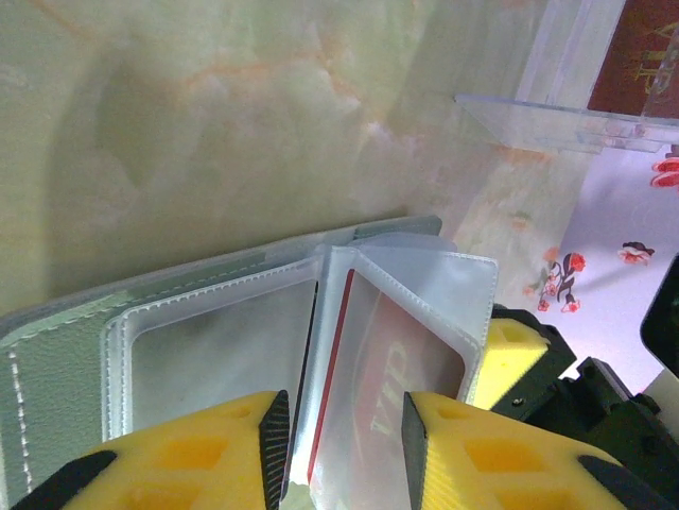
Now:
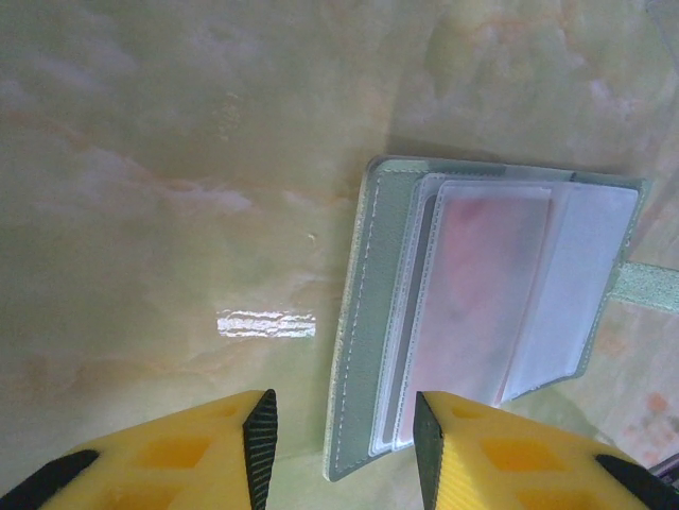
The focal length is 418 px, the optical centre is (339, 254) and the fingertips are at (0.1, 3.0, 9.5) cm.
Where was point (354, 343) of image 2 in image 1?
out of view
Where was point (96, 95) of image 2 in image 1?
out of view
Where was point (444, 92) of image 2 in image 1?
[146, 176]
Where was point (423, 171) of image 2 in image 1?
[118, 306]
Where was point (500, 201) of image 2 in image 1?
[247, 301]
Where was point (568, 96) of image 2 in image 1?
[343, 143]
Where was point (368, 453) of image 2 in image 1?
out of view
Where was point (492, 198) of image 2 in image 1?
[236, 302]
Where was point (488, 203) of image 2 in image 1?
[230, 309]
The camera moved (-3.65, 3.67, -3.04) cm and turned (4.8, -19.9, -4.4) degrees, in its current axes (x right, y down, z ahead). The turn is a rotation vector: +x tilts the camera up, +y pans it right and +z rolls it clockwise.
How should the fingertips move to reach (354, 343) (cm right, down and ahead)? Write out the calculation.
Same point in image 1: out of view, so can't triangulate
Depth ≈ 12.6 cm
Right of the camera = (x − centre x) × depth / focal length = (354 − 339) × 12.6 / 418 = 0.5 cm
Down from the camera = (y − centre y) × depth / focal length = (343 − 254) × 12.6 / 418 = 2.7 cm
Offset = (right, down, depth) − fingertips = (0.5, 2.7, 12.6) − (0.1, 3.0, 9.5) = (0.4, -0.3, 3.1) cm
If I closed now, would that point be between the fingertips? no
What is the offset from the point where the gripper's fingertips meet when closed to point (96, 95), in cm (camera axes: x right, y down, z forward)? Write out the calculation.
Same point in image 1: out of view, so can't triangulate
Depth ≈ 7.6 cm
Right of the camera = (x − centre x) × depth / focal length = (96 − 339) × 7.6 / 418 = -4.4 cm
Down from the camera = (y − centre y) × depth / focal length = (95 − 254) × 7.6 / 418 = -2.9 cm
Offset = (right, down, depth) − fingertips = (-4.4, -2.9, 7.6) − (0.1, 3.0, 9.5) = (-4.5, -5.9, -1.9) cm
If I closed now, would that point be between the fingertips? no
